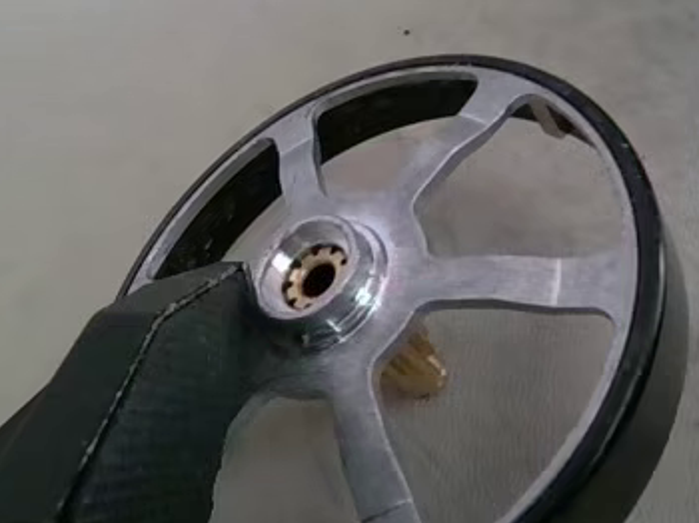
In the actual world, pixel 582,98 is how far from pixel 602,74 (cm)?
5.5 cm

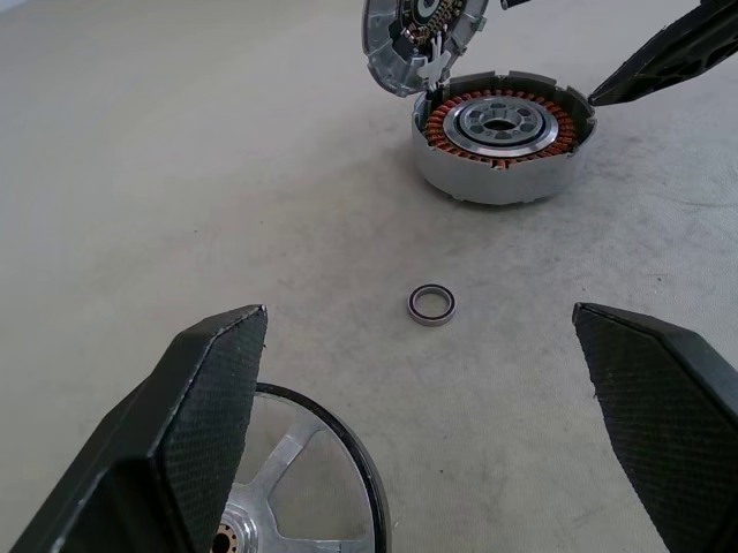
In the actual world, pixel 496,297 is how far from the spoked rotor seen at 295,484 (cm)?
9.6 cm

